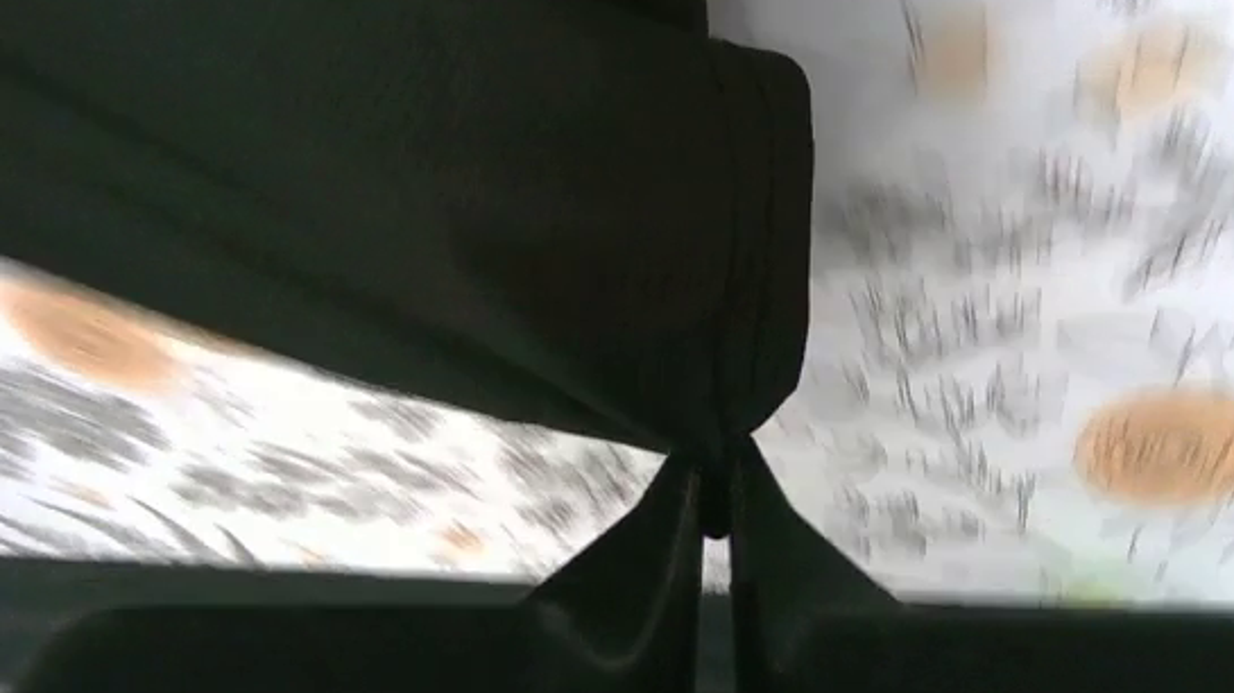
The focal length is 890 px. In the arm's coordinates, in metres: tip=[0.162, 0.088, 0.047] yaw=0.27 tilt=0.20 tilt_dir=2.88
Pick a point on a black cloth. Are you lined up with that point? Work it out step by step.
Black cloth: at (390, 114)
Where the gripper would land: (752, 299)
Gap right in the picture ≈ -0.052 m
Gap up in the picture ≈ 0.049 m
Picture right, in the arm's axes = (cos(yaw), sin(yaw)) = (cos(0.27), sin(0.27)) = (0.964, 0.267)
Picture up, in the arm's axes = (-sin(yaw), cos(yaw)) = (-0.267, 0.964)
Move = gap right × picture right + gap up × picture up = -0.052 × (0.964, 0.267) + 0.049 × (-0.267, 0.964) = (-0.063, 0.033) m
New position = tip + move = (0.162, 0.088) + (-0.063, 0.033) = (0.099, 0.121) m
Length of the move = √((-0.063)² + 0.033²) = 0.071 m
Lined up (within 0.02 m)? 0.071 ≥ 0.02, so no
